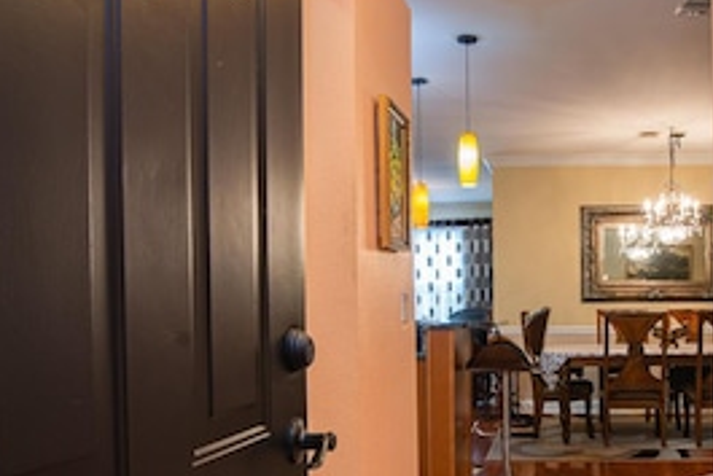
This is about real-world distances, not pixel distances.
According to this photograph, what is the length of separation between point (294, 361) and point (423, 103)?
5262 mm

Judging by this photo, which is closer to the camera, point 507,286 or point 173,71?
point 173,71

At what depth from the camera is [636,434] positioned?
19.4 feet

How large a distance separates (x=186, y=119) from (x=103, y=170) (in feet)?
0.55

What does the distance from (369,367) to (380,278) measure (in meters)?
0.30

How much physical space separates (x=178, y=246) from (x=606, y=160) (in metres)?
7.20

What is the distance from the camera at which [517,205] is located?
25.4 ft

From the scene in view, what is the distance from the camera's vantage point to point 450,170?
29.3 ft

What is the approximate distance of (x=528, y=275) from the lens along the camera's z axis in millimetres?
7626

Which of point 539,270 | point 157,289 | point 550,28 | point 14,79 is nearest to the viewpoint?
point 14,79

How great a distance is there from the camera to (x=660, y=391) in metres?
5.19

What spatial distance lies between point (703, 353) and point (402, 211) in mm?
3788

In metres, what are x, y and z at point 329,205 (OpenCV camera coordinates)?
(-0.05, -0.08, 2.18)

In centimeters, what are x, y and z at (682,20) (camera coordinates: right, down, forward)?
(183, -124, 407)

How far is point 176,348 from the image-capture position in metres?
0.90

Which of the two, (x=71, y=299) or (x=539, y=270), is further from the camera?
(x=539, y=270)

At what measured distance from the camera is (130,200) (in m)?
0.84

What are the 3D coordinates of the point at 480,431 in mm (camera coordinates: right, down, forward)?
(1050, 1646, 6204)

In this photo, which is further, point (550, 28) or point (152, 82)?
point (550, 28)

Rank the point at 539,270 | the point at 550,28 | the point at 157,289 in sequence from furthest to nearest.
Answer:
the point at 539,270
the point at 550,28
the point at 157,289

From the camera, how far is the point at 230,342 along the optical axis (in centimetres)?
101

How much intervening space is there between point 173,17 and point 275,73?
27 centimetres

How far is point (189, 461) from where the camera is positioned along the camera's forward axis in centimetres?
90
